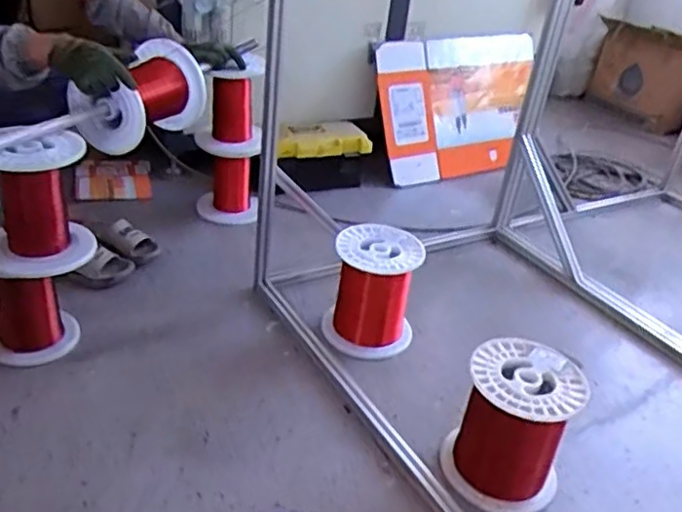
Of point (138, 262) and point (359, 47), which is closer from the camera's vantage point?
point (138, 262)

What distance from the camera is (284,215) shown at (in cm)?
194.2

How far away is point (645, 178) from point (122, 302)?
6.142 ft

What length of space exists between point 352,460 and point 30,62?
1029mm

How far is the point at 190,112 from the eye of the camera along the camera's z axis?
1574 mm

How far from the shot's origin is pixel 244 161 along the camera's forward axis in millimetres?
1900

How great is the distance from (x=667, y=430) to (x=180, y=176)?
153.8cm

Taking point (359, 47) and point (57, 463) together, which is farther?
point (359, 47)

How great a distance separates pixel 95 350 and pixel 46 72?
594mm

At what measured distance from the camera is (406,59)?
2206mm

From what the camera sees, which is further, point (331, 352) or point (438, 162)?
point (438, 162)

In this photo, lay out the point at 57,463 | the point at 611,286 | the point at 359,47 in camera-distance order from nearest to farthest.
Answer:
the point at 57,463 < the point at 611,286 < the point at 359,47

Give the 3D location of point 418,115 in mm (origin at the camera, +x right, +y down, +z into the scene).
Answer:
(264, -481, 2251)

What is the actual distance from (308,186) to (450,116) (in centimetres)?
59.3

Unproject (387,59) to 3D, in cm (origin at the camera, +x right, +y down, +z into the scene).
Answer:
(15.3, -65.4, 218.7)

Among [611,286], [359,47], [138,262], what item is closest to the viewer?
[138,262]

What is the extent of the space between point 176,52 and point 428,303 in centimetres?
91.6

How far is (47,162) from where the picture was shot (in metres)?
1.206

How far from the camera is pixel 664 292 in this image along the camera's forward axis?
74.06 inches

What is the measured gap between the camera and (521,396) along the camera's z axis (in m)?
1.082

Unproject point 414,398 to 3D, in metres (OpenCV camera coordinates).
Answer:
(0.153, 0.297, 1.368)

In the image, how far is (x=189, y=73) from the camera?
64.69 inches

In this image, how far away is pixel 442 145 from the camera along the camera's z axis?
2362 mm
